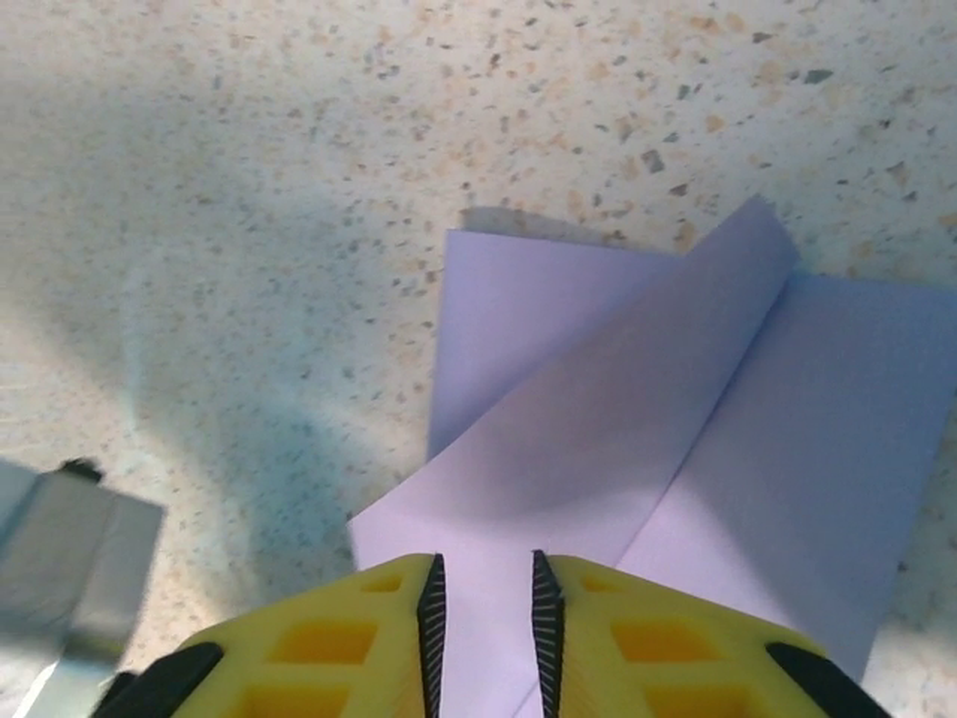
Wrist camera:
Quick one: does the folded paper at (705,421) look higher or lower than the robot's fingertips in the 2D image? Higher
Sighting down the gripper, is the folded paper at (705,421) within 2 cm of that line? No
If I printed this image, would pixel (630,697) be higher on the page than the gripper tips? No
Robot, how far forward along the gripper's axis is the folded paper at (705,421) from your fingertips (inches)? 0.9 in
